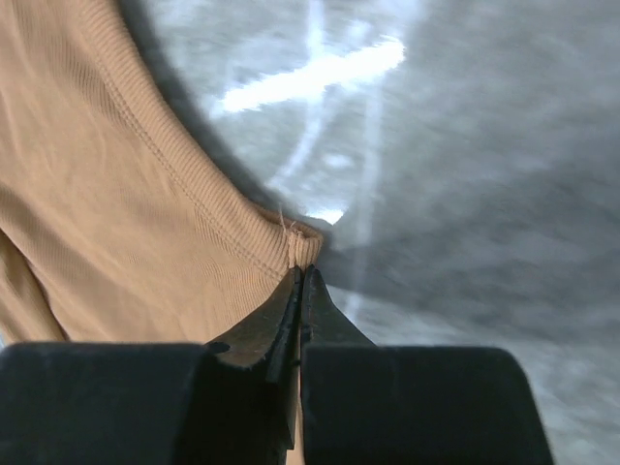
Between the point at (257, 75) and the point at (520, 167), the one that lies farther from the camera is the point at (257, 75).
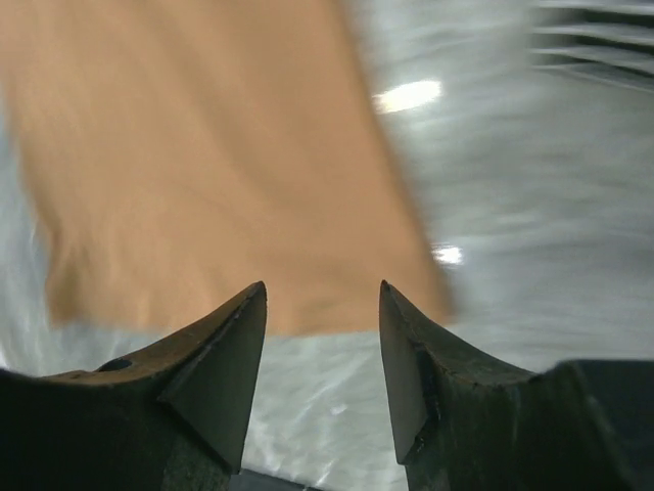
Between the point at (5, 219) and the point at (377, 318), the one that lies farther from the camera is the point at (5, 219).
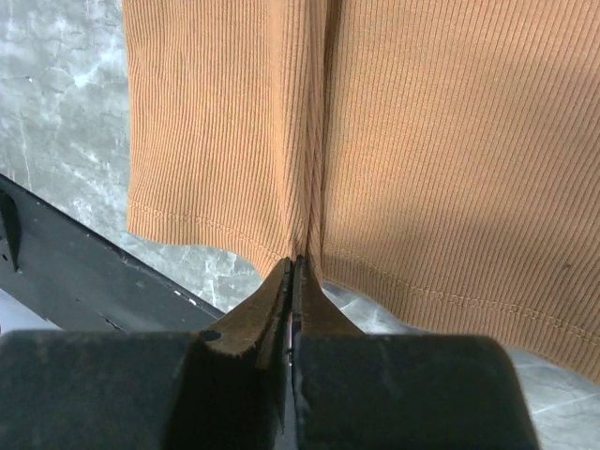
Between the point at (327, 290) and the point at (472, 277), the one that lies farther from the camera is the point at (327, 290).
